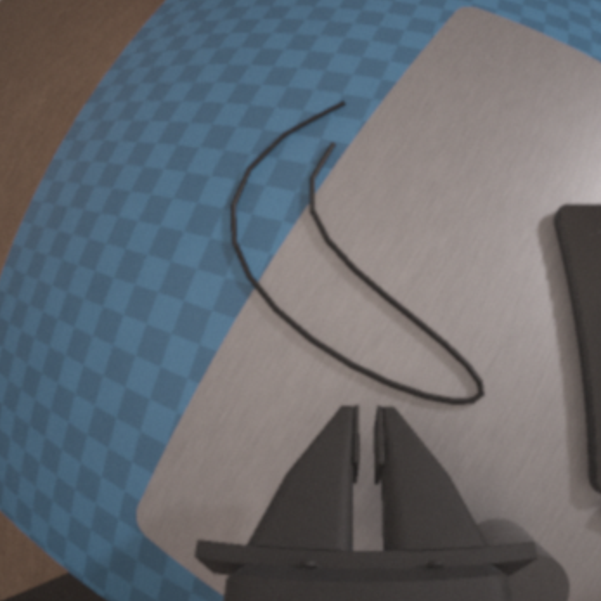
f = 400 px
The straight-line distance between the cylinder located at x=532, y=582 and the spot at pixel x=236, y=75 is 0.336 m.
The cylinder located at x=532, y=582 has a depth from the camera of 0.102 m.
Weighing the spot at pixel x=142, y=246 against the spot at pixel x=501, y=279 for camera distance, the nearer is the spot at pixel x=501, y=279.
